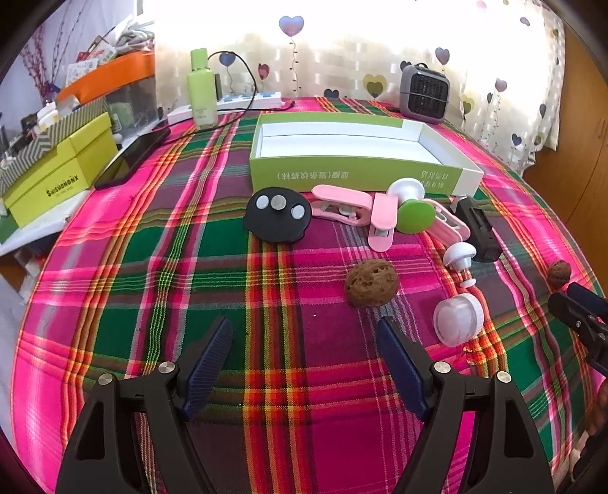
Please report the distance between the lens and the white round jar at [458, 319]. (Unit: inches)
about 3.8 inches
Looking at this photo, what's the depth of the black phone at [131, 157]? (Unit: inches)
about 10.2 inches
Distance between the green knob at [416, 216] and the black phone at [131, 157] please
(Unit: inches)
about 14.9 inches
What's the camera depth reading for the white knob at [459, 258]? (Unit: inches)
about 5.1 inches
